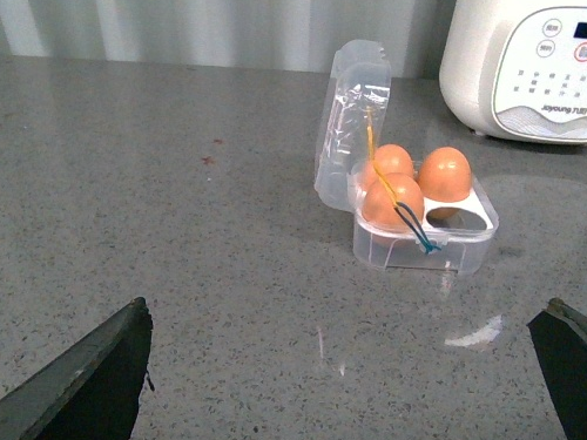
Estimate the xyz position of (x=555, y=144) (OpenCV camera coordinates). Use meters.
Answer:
(0.302, -0.086, 0.531)

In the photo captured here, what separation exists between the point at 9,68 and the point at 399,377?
0.733 meters

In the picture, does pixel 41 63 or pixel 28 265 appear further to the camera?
pixel 41 63

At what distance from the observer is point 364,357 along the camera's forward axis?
0.263 meters

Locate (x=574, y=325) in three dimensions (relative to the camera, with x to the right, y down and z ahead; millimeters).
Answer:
(53, 20, 88)

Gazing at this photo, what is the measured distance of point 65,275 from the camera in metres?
0.312

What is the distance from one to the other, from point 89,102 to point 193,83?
149 millimetres

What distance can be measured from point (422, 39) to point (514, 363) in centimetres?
58.6

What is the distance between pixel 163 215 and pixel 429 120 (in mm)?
365

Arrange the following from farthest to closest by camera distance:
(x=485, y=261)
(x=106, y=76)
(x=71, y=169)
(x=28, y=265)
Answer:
(x=106, y=76) > (x=71, y=169) > (x=485, y=261) > (x=28, y=265)

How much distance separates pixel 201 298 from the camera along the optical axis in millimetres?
298

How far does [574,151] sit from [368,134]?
35.8cm

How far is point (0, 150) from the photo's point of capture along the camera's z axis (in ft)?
1.531

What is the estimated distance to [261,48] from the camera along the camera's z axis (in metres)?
0.743

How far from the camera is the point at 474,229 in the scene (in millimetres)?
325

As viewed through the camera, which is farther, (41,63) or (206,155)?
(41,63)

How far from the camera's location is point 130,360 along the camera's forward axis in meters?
0.089

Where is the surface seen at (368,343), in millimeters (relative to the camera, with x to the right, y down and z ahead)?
(43, 71, 271)

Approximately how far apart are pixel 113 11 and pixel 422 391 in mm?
722

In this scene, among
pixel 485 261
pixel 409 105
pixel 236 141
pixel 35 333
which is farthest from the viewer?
pixel 409 105

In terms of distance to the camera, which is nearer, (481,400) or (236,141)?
(481,400)

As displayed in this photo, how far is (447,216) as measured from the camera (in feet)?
1.120

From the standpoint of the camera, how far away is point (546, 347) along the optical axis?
0.315 ft
